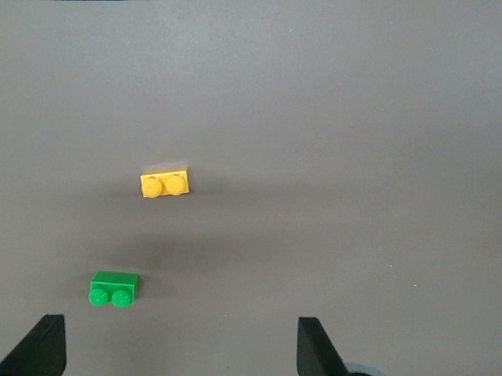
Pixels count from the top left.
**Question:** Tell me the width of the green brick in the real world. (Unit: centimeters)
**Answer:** 6.4 centimetres

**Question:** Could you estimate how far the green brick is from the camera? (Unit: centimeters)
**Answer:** 55.9 centimetres

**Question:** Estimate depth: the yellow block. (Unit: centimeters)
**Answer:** 52.8 centimetres

